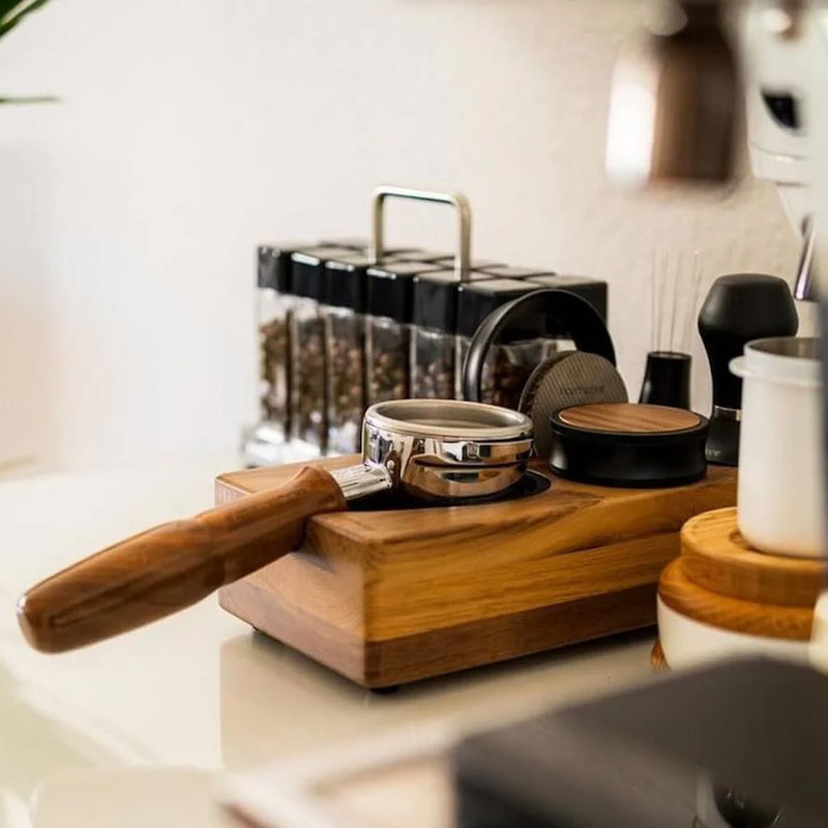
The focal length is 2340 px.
Check which is bigger: the glass spice jar near (271, 354) or the black espresso accessory near (728, 342).
Answer: The glass spice jar.
need width of the black espresso accessory near (728, 342)
I need it in inches.
Answer: 1.7 inches.
Let me know the depth of the black espresso accessory near (728, 342). I need it in inches.
Answer: 42.6 inches.
How far is the glass spice jar near (271, 354) from where the picture was taken? I need it in inches.
Answer: 53.0 inches.
